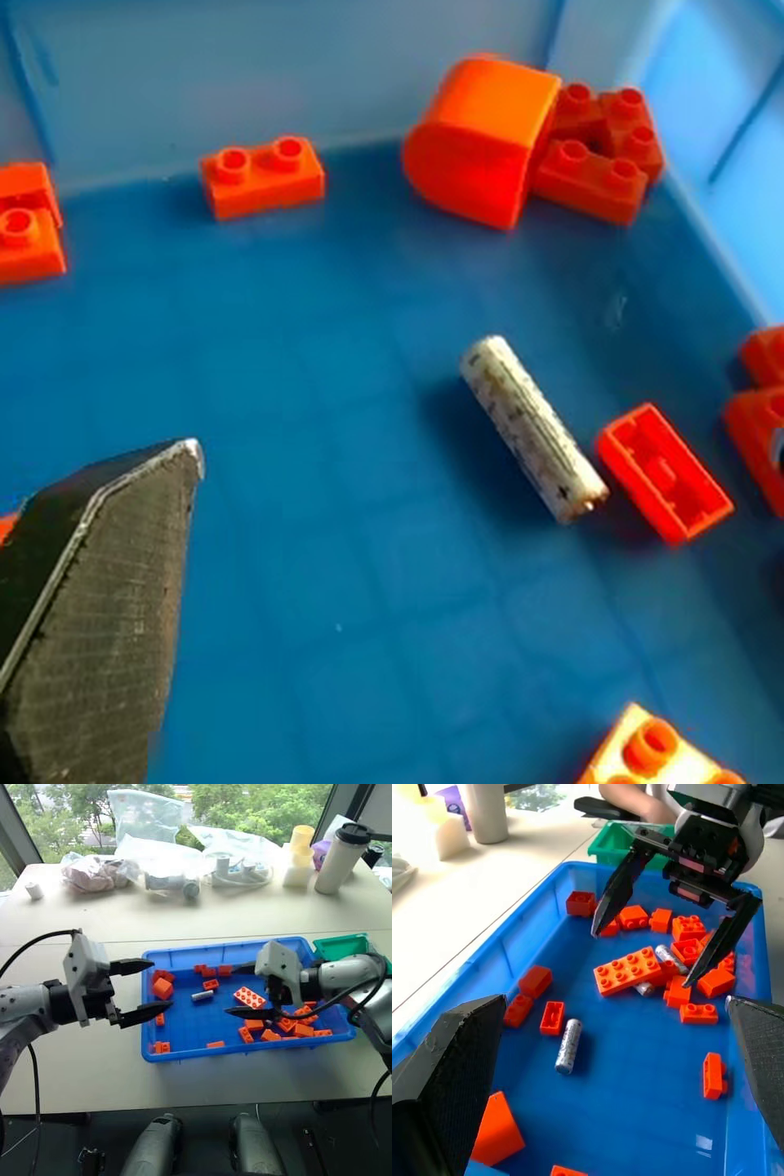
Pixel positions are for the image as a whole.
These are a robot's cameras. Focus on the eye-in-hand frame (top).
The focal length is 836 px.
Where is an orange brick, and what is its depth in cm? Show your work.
Position in the image: (664, 471)
Edges: (617, 419), (705, 530)
Size in pixels = sqrt((705 - 617)^2 + (530 - 419)^2) = 142 px
Physical size: about 3.0 cm
Distance from the camera = focal length * physical size / size in pixels = 836 * 3.0 / 142 = 17.7 cm
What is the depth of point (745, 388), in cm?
20.7
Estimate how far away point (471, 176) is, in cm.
21.4
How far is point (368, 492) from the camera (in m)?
0.18
